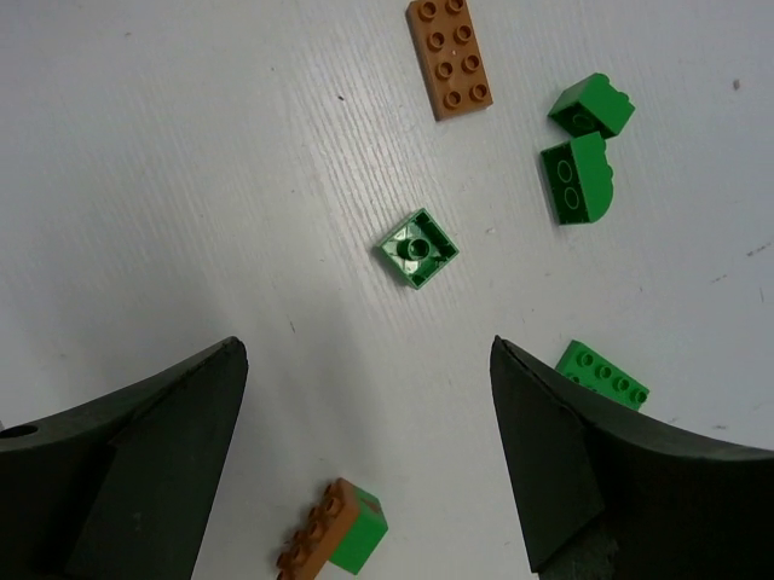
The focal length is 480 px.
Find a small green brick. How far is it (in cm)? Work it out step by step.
Location: (578, 174)
Edges: (571, 141), (591, 222)
Size in the image = √((591 − 571)² + (222 − 141)²) = 83 px
Actual size ≈ 4.6 cm
Distance from the camera = focal length × actual size / size in the image = 480 × 4.6 / 83 = 26.6 cm
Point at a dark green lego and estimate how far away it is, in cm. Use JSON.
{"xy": [582, 365], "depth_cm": 29.3}
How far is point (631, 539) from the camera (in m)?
0.07
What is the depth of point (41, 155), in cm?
23.4
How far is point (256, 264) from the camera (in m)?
0.26
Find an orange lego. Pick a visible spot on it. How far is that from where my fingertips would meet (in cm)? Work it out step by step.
Where the fingertips would meet: pixel (367, 349), depth ≈ 14.9 cm
Orange lego: pixel (442, 24), depth ≈ 25.8 cm
Forward = object depth − fingertip depth = 25.8 − 14.9 = 10.9 cm
Right of the fingertips ≈ 3.6 cm
Down from the fingertips ≈ -16.6 cm
Straight-line distance = √(forward² + right² + down²) = √(10.9² + 3.6² + (-16.6)²) = 20.2 cm
